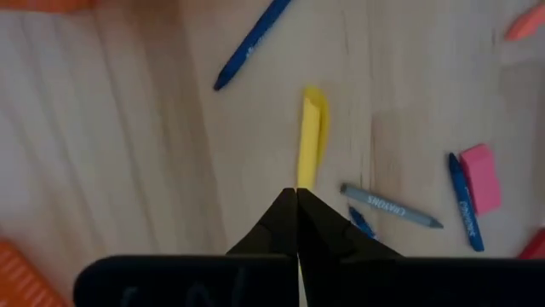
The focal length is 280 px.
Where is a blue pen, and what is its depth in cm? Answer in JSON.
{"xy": [251, 47], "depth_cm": 16.4}
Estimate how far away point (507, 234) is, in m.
0.220
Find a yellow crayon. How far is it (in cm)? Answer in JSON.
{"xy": [311, 136], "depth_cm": 18.0}
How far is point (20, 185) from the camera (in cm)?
17.1
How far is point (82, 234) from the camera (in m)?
0.183
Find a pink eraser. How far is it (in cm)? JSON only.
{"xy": [481, 177], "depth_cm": 20.0}
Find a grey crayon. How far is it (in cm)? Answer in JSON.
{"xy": [392, 205], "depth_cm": 19.7}
